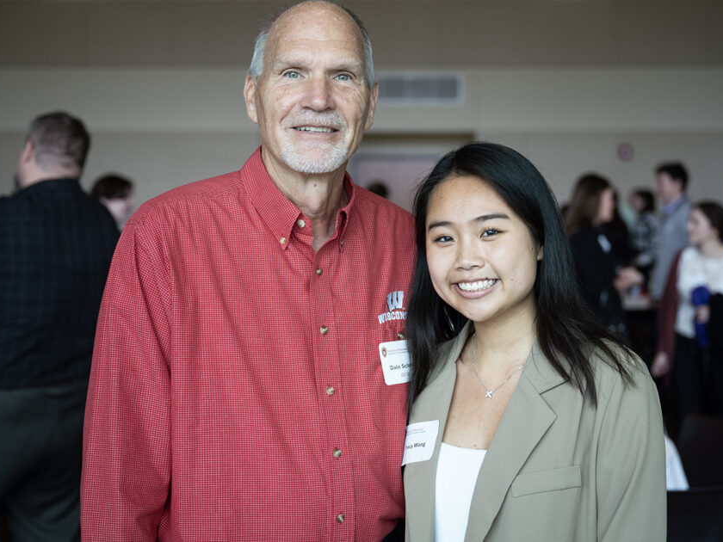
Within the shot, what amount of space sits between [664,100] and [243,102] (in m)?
5.00

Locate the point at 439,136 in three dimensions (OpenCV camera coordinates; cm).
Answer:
(96, -167, 896)

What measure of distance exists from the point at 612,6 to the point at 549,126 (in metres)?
1.59

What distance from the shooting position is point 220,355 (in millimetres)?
1551

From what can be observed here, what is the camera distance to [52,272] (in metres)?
2.63

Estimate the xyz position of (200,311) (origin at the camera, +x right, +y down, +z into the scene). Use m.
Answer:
(-0.35, 0.09, 1.57)

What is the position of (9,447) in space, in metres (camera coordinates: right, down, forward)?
(-1.25, 0.63, 2.55)

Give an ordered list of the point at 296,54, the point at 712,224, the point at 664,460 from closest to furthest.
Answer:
the point at 664,460
the point at 296,54
the point at 712,224

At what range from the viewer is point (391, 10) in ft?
28.2

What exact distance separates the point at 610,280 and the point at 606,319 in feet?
0.71

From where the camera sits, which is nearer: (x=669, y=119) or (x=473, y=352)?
(x=473, y=352)

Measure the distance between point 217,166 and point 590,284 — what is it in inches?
232

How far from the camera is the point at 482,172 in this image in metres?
1.63

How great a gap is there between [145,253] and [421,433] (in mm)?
740

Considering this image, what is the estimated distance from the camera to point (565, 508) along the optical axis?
1.42 metres

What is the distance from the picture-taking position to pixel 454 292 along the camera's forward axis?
1.63 m

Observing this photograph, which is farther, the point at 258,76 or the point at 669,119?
the point at 669,119

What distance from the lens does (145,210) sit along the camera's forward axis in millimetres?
1611

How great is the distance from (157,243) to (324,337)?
42cm

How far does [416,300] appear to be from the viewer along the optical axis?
1.86 m

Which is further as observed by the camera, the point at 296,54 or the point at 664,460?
the point at 296,54

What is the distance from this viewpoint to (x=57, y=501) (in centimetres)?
276

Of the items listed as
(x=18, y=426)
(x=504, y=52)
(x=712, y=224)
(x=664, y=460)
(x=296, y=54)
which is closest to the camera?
(x=664, y=460)
